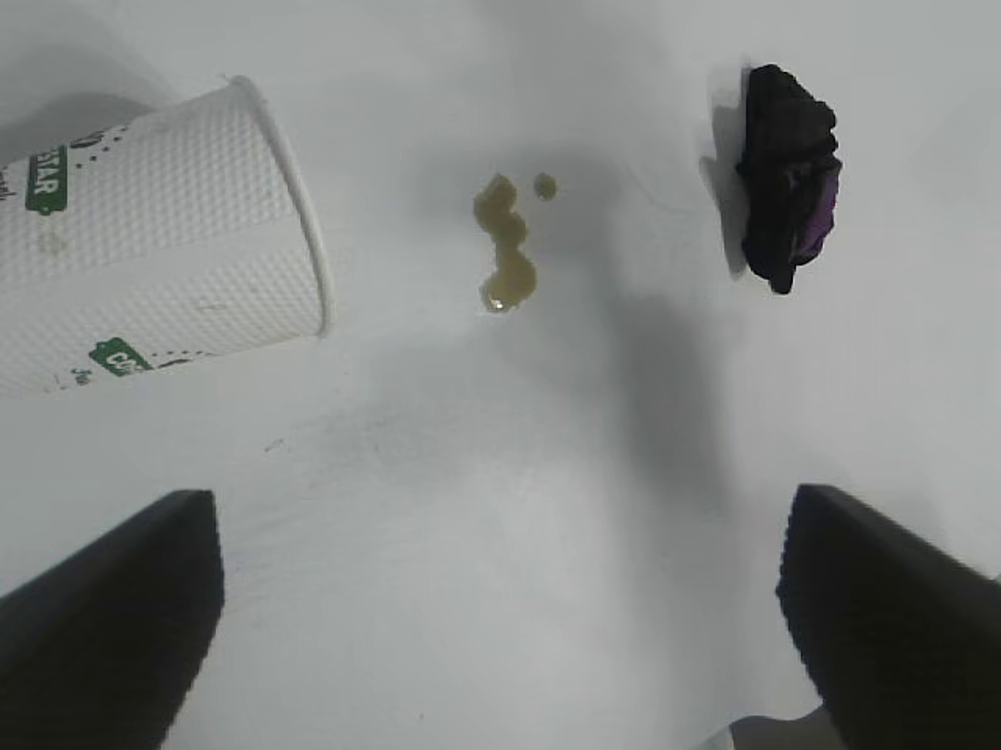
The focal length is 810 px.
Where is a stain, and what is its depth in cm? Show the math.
Pixel: (509, 288)
Edges: (499, 175), (510, 307)
Apparent size = sqrt((510 - 499)^2 + (307 - 175)^2) = 132 px
True size ≈ 6.5 cm
Depth = focal length * true size / apparent size = 810 * 6.5 / 132 = 39.9 cm
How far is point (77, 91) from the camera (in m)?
0.301
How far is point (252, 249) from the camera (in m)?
0.229
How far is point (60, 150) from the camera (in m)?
0.244
